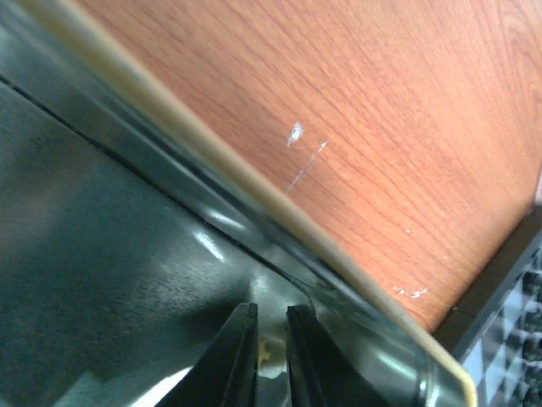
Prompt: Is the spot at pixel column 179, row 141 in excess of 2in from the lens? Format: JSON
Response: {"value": true}

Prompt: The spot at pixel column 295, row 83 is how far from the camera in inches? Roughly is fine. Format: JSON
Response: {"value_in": 4}

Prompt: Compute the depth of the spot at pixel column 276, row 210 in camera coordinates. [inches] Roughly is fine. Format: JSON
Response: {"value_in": 4}

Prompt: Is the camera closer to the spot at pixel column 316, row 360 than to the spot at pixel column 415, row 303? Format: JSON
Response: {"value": true}

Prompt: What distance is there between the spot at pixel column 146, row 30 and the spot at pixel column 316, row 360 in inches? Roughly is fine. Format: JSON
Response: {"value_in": 3}

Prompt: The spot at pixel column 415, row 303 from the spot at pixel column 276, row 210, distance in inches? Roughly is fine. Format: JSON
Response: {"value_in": 4}

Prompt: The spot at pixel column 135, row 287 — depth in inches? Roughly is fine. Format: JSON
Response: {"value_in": 3}

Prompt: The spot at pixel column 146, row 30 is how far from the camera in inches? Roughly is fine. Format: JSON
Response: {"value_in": 3}

